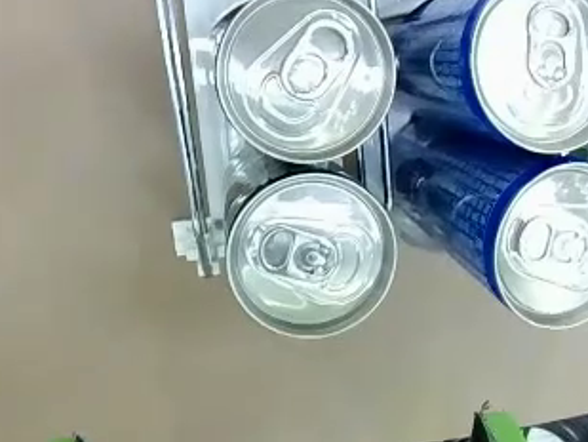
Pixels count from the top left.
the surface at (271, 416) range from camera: 14 in
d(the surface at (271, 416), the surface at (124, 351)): 3 in
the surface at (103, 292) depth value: 13 in
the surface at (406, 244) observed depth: 14 in
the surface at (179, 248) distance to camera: 13 in
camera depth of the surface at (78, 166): 12 in
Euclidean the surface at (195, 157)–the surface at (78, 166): 2 in
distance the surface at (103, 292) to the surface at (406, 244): 6 in
